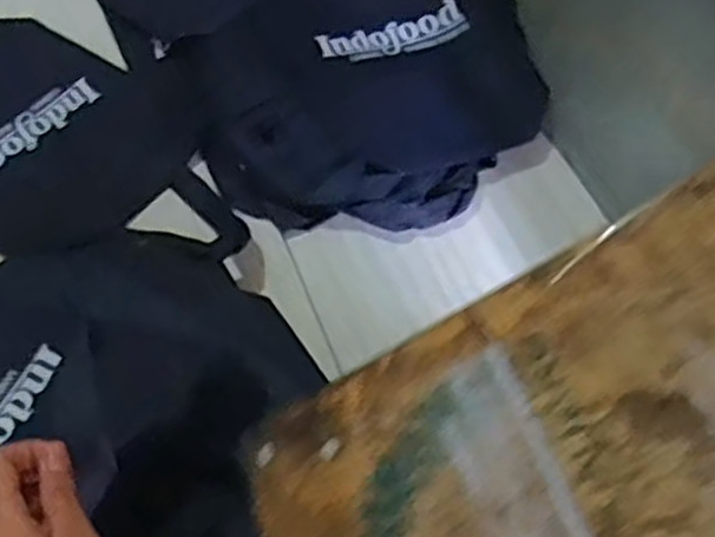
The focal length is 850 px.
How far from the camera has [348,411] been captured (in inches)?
20.92

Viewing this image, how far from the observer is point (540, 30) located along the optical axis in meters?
1.13

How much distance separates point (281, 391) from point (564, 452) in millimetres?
354

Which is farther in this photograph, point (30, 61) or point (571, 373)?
point (30, 61)

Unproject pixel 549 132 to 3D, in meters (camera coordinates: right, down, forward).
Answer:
(0.248, -0.177, 1.122)

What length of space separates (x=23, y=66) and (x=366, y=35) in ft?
1.56

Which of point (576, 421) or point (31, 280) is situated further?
point (31, 280)

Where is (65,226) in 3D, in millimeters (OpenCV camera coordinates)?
(-352, -51, 996)

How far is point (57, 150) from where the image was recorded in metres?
1.04

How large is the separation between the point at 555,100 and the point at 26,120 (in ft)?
2.25

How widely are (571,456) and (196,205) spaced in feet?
2.20

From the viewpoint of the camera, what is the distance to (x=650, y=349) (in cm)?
45.6

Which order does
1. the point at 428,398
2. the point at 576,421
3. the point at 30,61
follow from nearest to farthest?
the point at 576,421 < the point at 428,398 < the point at 30,61

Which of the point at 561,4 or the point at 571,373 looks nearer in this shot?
the point at 571,373

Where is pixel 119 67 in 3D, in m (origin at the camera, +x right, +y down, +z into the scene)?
(-0.324, -0.274, 1.122)

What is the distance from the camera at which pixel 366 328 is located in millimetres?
957

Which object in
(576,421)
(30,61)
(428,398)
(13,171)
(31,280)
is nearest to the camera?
(576,421)

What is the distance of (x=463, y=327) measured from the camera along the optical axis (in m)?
0.53

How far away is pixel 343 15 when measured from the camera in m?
1.12

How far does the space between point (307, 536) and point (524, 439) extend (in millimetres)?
139

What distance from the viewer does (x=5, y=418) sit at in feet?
2.43

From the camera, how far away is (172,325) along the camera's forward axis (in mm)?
773

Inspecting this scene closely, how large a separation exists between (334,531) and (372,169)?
1.912ft
